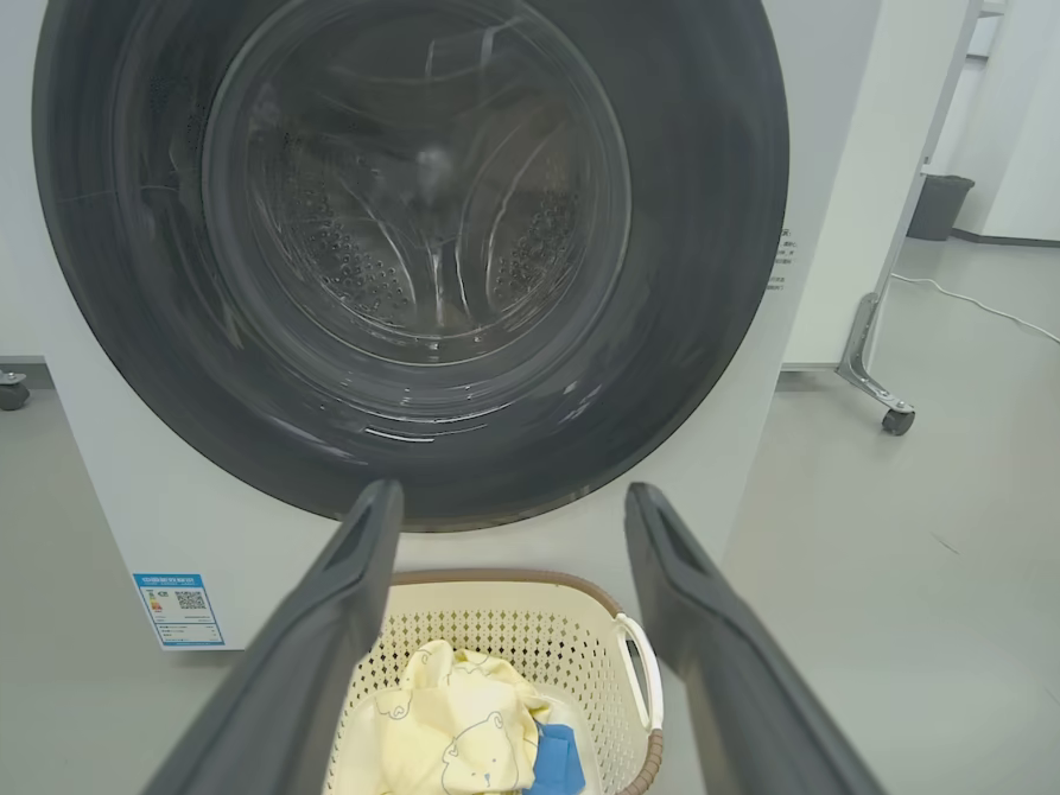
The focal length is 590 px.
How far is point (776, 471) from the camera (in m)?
1.009
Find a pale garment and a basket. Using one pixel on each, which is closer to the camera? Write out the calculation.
Pale garment: pixel (465, 710), depth ≈ 46.4 cm
Basket: pixel (528, 615), depth ≈ 58.2 cm
Depths: 46.4 < 58.2
Answer: pale garment
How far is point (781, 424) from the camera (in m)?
1.147
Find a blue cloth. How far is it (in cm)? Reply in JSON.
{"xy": [560, 775], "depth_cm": 50.4}
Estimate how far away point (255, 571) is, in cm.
55.4
